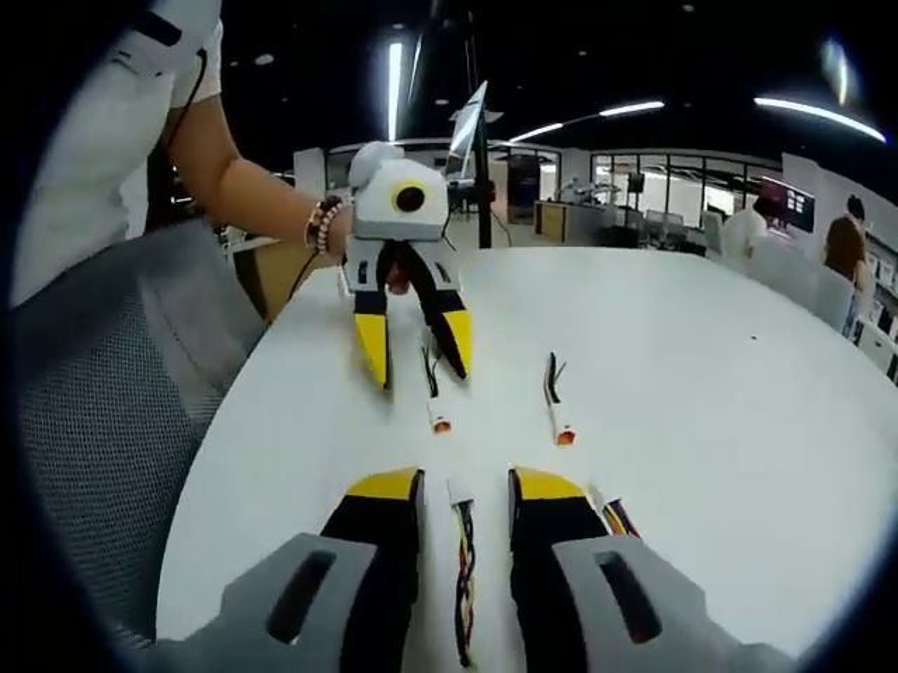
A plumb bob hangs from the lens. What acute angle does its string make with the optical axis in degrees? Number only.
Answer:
62
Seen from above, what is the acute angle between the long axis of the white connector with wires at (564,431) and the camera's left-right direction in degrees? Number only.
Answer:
76
